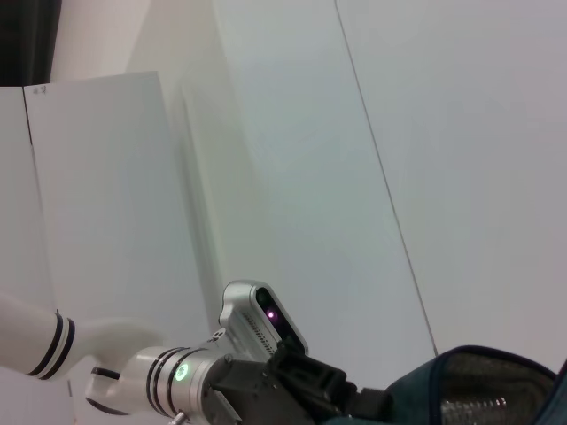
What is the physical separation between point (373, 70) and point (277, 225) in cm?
39.0

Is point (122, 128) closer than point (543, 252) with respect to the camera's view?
No

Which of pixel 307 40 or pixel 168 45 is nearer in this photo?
pixel 307 40

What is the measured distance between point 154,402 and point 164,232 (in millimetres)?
1045

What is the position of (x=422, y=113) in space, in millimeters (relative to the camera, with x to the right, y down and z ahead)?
(164, -124, 667)

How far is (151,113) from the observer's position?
1479mm

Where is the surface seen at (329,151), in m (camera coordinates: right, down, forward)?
(0.063, -0.098, 0.845)

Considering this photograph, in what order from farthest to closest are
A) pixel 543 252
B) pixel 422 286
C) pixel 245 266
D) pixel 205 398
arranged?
1. pixel 245 266
2. pixel 422 286
3. pixel 543 252
4. pixel 205 398

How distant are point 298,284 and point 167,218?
22.53 inches

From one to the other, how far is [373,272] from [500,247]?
22.8cm

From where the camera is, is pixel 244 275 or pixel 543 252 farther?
pixel 244 275

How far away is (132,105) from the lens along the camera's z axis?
1486 millimetres

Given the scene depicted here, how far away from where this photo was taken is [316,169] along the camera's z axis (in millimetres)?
882

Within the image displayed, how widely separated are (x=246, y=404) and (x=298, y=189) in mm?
593

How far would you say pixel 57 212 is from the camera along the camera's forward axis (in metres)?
1.449

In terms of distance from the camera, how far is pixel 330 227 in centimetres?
87.1

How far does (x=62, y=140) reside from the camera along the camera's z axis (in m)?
1.473

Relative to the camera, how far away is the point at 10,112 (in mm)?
1461

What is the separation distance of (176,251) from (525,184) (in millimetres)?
1024

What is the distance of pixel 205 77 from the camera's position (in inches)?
48.10

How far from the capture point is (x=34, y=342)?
1.445 ft

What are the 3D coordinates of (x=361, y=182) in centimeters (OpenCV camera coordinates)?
(10.5, -4.6, 78.7)

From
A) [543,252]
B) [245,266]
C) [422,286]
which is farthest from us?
[245,266]
